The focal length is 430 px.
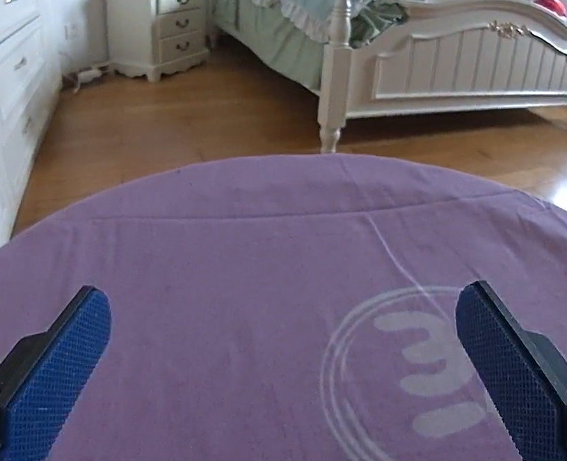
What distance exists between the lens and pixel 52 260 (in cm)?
25.5

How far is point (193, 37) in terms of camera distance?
8.273ft

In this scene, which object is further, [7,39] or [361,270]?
[7,39]

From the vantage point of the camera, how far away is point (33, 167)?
148.1 centimetres

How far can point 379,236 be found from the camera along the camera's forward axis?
313 millimetres

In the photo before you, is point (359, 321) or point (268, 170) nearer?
point (359, 321)

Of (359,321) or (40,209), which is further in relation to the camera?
(40,209)

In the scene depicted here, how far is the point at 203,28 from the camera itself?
2.583 metres

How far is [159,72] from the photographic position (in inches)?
93.83

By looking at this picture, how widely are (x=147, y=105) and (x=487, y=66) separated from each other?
5.520 ft

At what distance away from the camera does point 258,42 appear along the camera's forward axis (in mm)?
2189

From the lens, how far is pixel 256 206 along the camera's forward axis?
1.073 ft

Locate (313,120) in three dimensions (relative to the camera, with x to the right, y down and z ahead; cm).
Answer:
(14.0, -50.4, 194.6)

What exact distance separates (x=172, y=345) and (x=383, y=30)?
151.8cm

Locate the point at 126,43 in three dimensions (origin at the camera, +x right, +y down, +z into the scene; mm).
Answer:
(-963, -1114, 2319)

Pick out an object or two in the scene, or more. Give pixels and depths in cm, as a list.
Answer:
- purple cloth (220, 268): 27.2 cm

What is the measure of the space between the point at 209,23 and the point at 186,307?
10.159 feet

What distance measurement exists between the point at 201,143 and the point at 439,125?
1175mm
